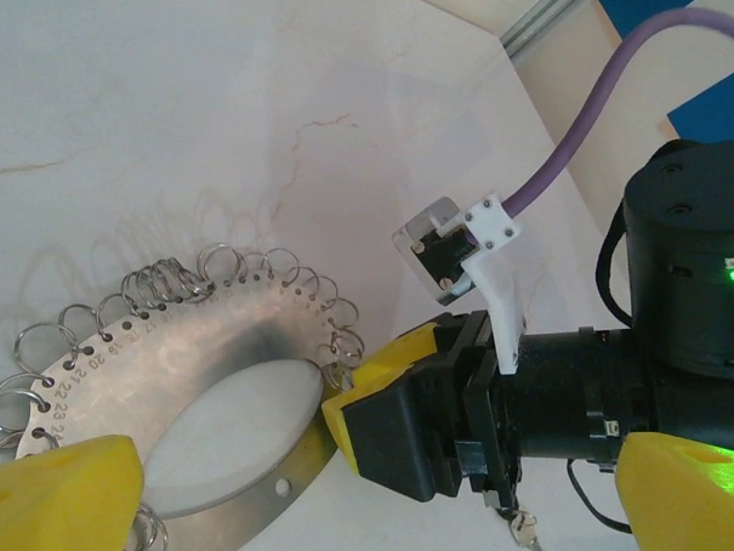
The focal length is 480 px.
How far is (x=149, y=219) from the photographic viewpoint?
0.255 meters

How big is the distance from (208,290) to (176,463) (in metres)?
0.088

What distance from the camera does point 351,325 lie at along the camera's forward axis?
0.309 m

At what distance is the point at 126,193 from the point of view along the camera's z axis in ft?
0.828

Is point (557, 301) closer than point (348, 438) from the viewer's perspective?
No

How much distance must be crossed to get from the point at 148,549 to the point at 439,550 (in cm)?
16.4

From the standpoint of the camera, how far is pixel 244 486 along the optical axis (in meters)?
0.225

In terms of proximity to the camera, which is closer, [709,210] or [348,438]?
[709,210]

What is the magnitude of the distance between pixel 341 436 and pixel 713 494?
0.571 feet

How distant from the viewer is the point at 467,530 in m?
0.295

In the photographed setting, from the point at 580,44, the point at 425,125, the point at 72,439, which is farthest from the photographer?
the point at 580,44

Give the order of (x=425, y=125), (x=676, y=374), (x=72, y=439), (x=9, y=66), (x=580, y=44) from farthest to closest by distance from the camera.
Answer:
(x=580, y=44) → (x=425, y=125) → (x=9, y=66) → (x=72, y=439) → (x=676, y=374)

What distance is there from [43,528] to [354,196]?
1.036 ft

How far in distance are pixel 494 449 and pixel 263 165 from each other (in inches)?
9.07

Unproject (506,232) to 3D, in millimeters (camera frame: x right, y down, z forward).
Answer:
(54, -17, 185)

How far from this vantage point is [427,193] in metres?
0.431

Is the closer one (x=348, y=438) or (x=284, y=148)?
(x=348, y=438)

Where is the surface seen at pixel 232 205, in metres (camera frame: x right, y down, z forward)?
(-0.082, -0.043, 0.292)

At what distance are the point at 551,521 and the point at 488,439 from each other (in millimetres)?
217

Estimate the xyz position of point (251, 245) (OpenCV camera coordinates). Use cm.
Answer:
(-6.9, -1.8, 28.8)

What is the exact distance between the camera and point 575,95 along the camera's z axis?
2.388ft

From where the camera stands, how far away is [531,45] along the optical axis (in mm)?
762

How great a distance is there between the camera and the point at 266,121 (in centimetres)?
34.2
